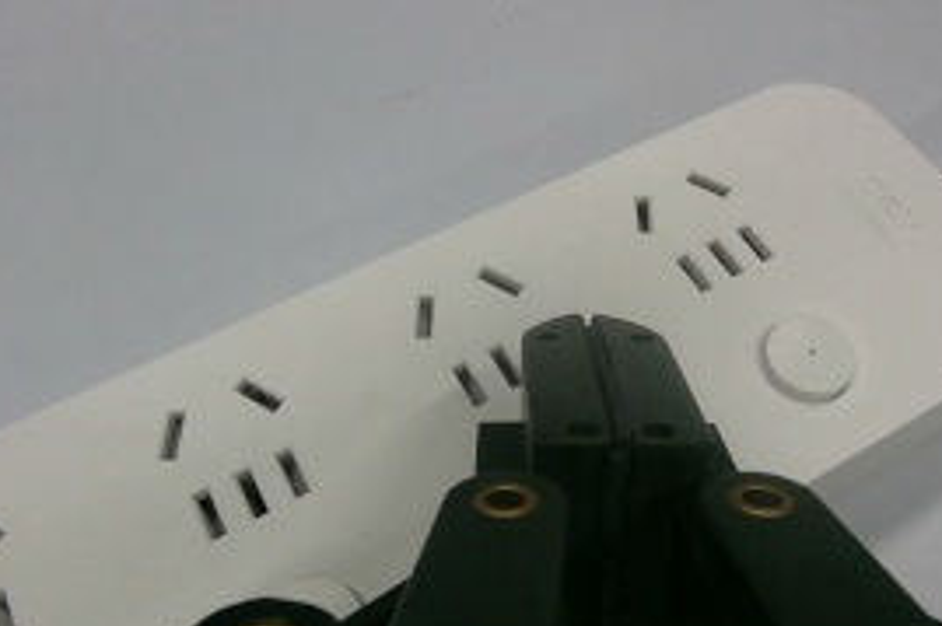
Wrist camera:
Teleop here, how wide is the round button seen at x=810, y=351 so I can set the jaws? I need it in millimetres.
Approx. 15 mm.

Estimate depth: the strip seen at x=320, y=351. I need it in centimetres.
Approx. 12.0 cm.

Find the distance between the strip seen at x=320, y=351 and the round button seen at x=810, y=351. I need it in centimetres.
Approx. 7.8 cm.

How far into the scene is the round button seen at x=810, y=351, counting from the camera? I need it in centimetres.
Approx. 12.1 cm.

